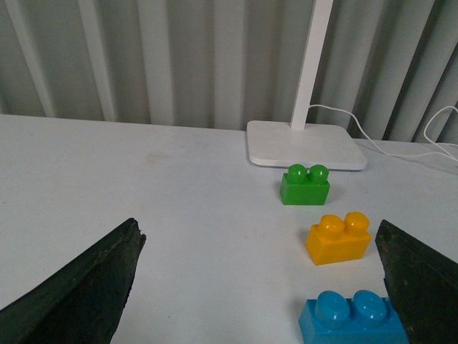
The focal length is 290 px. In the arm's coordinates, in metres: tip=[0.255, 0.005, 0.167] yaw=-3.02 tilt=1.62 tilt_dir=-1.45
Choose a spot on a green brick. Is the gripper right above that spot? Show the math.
Green brick: pixel (305, 185)
Going straight down, the gripper lands: below the picture
Error right in the picture ≈ 0.104 m
Error up in the picture ≈ 0.270 m
Picture right, in the arm's axes = (cos(yaw), sin(yaw)) = (cos(-3.02), sin(-3.02)) = (-0.993, -0.121)
Picture up, in the arm's axes = (-sin(yaw), cos(yaw)) = (0.121, -0.993)
Move = error right × picture right + error up × picture up = 0.104 × (-0.993, -0.121) + 0.270 × (0.121, -0.993) = (-0.071, -0.281) m
Target = tip + move = (0.255, 0.005) + (-0.071, -0.281) = (0.184, -0.276) m
Distance to move = √((-0.071)² + (-0.281)²) = 0.290 m
Lined up (within 0.02 m)? 0.290 ≥ 0.02, so no
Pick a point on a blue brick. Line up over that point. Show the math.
Blue brick: pixel (354, 319)
Going straight down, the gripper lands: below the picture
Error right in the picture ≈ 0.097 m
Error up in the picture ≈ 0.071 m
Picture right, in the arm's axes = (cos(yaw), sin(yaw)) = (cos(-3.02), sin(-3.02)) = (-0.993, -0.121)
Picture up, in the arm's axes = (-sin(yaw), cos(yaw)) = (0.121, -0.993)
Move = error right × picture right + error up × picture up = 0.097 × (-0.993, -0.121) + 0.071 × (0.121, -0.993) = (-0.088, -0.082) m
Target = tip + move = (0.255, 0.005) + (-0.088, -0.082) = (0.167, -0.077) m
Distance to move = √((-0.088)² + (-0.082)²) = 0.120 m
Lined up before the move (within 0.02 m)? 0.120 ≥ 0.02, so no
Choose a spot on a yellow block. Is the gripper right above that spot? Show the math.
Yellow block: pixel (338, 239)
Going straight down, the gripper lands: below the picture
Error right in the picture ≈ 0.117 m
Error up in the picture ≈ 0.168 m
Picture right, in the arm's axes = (cos(yaw), sin(yaw)) = (cos(-3.02), sin(-3.02)) = (-0.993, -0.121)
Picture up, in the arm's axes = (-sin(yaw), cos(yaw)) = (0.121, -0.993)
Move = error right × picture right + error up × picture up = 0.117 × (-0.993, -0.121) + 0.168 × (0.121, -0.993) = (-0.096, -0.181) m
Target = tip + move = (0.255, 0.005) + (-0.096, -0.181) = (0.159, -0.176) m
Distance to move = √((-0.096)² + (-0.181)²) = 0.205 m
Lined up (within 0.02 m)? 0.205 ≥ 0.02, so no
